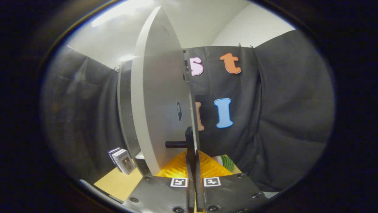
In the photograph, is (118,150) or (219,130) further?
(219,130)

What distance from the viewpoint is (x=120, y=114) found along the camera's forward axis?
0.420 metres

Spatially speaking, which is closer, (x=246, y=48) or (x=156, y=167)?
(x=156, y=167)

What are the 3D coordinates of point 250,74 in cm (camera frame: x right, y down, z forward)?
(62.9, -39.1, 85.1)

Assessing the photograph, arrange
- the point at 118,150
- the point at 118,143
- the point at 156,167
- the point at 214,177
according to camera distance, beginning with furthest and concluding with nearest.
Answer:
the point at 118,143 > the point at 118,150 > the point at 156,167 > the point at 214,177

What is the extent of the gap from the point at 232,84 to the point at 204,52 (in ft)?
1.627

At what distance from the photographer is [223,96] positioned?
0.927m

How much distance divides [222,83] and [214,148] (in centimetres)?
79.5

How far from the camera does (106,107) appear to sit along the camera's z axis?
2.695 ft

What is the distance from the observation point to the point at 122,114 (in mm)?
430

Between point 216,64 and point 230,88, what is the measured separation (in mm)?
333

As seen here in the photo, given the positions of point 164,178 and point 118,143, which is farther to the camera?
point 118,143

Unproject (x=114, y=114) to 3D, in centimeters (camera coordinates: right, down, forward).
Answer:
(-83.4, 9.3, 88.0)

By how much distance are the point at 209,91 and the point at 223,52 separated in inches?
21.59

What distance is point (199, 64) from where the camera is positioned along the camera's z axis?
0.929 meters

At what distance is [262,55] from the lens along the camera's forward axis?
72.7 centimetres

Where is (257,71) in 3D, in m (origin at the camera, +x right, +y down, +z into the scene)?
(0.739, -0.452, 0.829)

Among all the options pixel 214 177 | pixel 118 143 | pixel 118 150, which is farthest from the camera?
pixel 118 143

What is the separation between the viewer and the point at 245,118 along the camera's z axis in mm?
890

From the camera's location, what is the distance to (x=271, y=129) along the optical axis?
71.5cm

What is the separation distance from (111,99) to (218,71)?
1218 mm

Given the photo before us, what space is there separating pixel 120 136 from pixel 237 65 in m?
1.546

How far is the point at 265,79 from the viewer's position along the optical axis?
78.8cm
